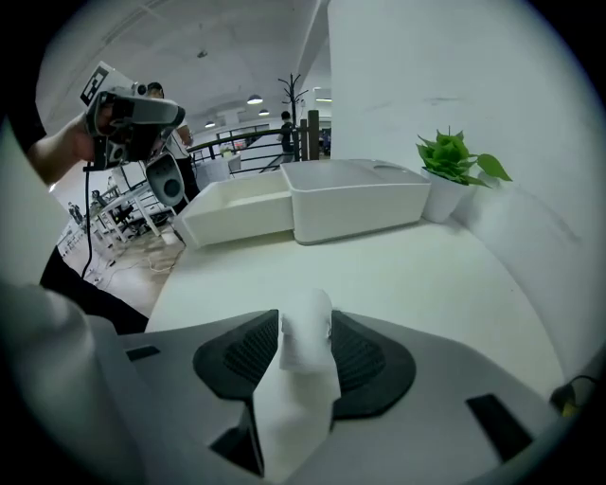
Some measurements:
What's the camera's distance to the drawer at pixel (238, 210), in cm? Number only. 18
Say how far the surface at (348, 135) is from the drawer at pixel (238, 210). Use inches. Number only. 37
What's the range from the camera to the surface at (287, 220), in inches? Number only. 8
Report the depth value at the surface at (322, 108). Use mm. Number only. 3434
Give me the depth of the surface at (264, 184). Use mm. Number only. 325
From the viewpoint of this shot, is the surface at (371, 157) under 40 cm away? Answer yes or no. no
